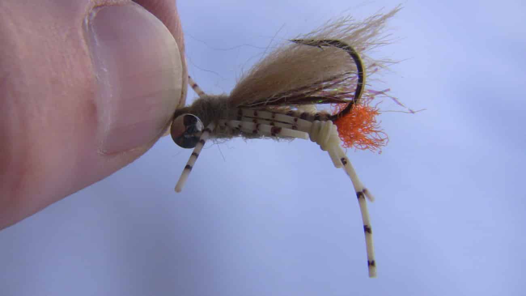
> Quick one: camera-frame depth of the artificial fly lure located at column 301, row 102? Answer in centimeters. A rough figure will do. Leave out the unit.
4
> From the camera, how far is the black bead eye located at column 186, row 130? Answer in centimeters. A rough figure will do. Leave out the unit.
4
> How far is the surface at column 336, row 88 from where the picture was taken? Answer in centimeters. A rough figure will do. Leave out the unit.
4
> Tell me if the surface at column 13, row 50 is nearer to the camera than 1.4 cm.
no
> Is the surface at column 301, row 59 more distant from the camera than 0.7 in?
yes
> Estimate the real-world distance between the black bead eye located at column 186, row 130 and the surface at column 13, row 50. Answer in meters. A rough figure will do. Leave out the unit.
0.02
